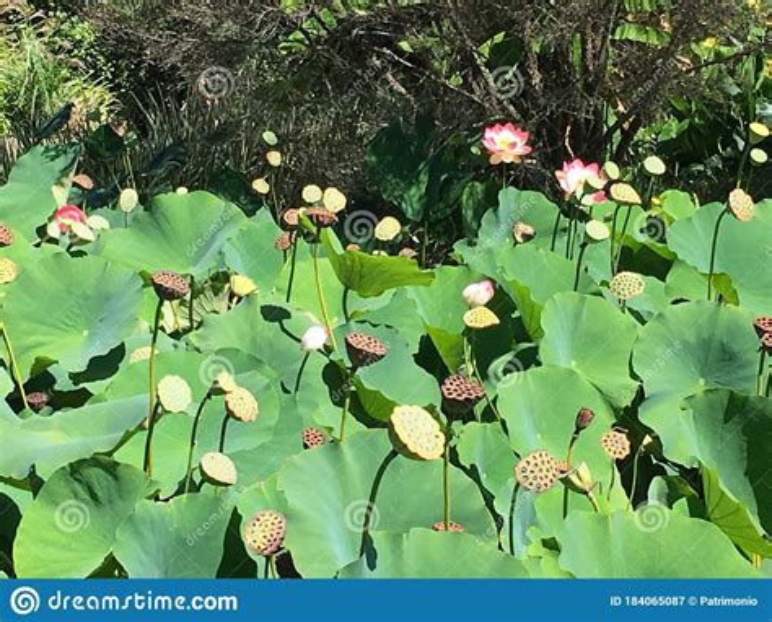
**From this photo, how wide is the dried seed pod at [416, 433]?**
roughly 0.09 meters

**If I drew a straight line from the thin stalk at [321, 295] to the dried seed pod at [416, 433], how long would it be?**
roughly 1.18 meters

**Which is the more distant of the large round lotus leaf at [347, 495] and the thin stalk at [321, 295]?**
the thin stalk

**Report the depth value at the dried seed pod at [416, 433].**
roughly 3.31 meters

